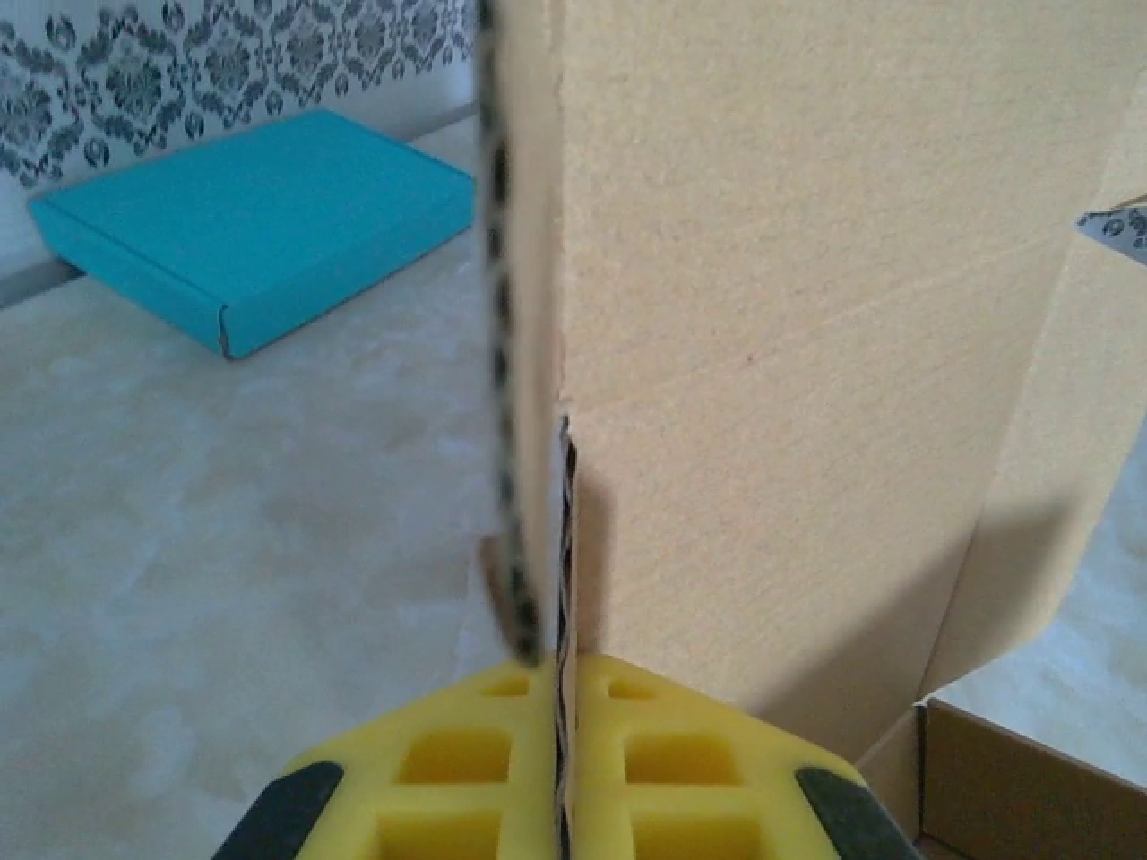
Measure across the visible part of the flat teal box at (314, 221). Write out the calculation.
True span: about 21.2 cm
Edges: (108, 286), (468, 174)
Span in pixels = sqrt((468 - 108)^2 + (286 - 174)^2) = 377 px
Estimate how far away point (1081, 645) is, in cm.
30.6
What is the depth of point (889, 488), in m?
0.136
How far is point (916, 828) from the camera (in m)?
0.228
